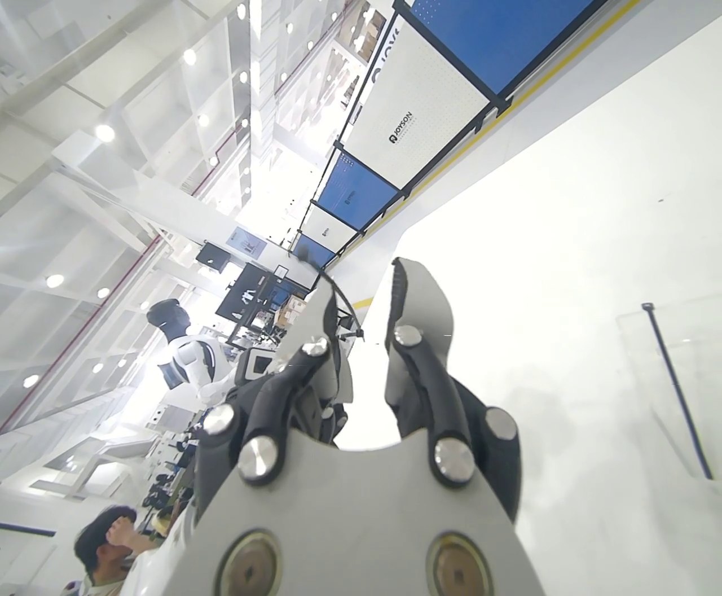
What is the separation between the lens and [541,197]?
0.351m

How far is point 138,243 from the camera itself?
4.500 meters

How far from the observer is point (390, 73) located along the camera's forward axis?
209.8 cm

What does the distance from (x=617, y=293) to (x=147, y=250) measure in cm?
633.7

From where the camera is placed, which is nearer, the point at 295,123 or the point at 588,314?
the point at 588,314

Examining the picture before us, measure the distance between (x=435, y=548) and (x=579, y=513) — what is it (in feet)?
0.691

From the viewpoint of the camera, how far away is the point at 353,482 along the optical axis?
5.5cm

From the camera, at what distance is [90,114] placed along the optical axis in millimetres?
2907

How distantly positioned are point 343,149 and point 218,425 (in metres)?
3.256

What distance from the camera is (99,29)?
2.801 meters

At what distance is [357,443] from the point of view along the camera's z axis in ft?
1.433

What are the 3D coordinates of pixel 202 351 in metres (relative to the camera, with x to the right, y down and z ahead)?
(-0.958, 0.377, 1.475)

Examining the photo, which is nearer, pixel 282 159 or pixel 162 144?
pixel 162 144

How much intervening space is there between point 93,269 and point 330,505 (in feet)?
20.141

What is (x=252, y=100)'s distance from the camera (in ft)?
15.965

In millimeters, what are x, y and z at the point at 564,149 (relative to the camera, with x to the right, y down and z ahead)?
(277, -193, 357)

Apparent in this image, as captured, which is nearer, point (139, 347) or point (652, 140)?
point (652, 140)

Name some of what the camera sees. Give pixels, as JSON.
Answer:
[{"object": "clear plastic sheet", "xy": [699, 362]}]
